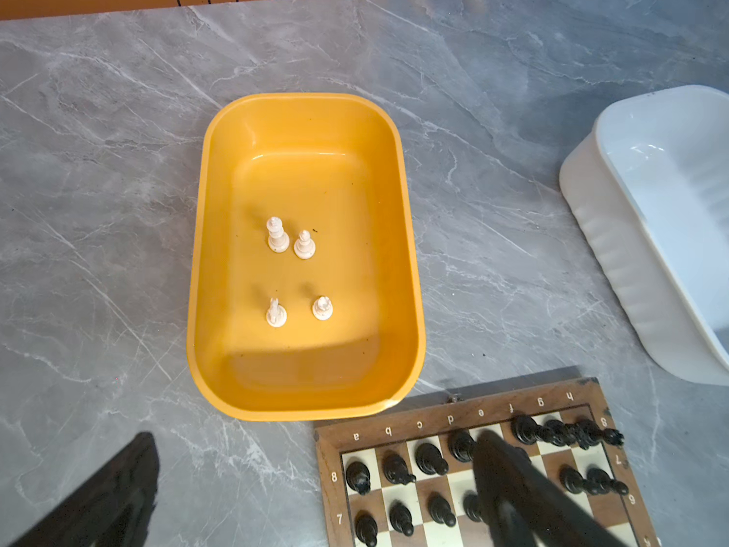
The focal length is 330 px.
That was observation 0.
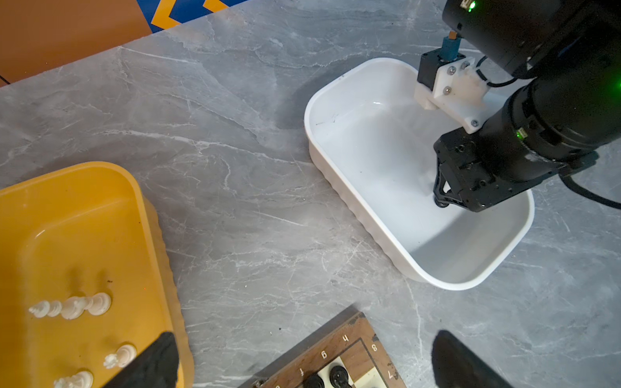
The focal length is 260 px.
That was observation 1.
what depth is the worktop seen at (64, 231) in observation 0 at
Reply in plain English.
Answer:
The picture puts the worktop seen at (64, 231) in observation 0 at a depth of 10.7 inches.
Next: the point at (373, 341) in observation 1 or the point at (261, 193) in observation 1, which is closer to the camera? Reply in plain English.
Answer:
Between the point at (261, 193) in observation 1 and the point at (373, 341) in observation 1, the nearer to the camera turns out to be the point at (373, 341) in observation 1.
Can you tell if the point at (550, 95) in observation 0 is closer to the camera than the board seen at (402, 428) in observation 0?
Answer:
no
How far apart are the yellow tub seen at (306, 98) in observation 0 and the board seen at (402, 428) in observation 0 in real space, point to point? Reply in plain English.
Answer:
In the real scene, the yellow tub seen at (306, 98) in observation 0 and the board seen at (402, 428) in observation 0 are separated by 10.6 inches, point to point.
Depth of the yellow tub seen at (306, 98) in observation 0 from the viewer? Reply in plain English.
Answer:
The camera sees the yellow tub seen at (306, 98) in observation 0 at a depth of 10.9 inches.
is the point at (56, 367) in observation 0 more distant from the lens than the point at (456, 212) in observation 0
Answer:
no
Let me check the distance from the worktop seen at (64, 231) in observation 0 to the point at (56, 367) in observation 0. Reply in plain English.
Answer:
A straight line from the worktop seen at (64, 231) in observation 0 to the point at (56, 367) in observation 0 would be 4.6 inches long.
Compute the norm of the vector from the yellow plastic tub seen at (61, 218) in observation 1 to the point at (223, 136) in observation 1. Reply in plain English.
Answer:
The point at (223, 136) in observation 1 lies at a distance from the yellow plastic tub seen at (61, 218) in observation 1 of about 7.7 inches.
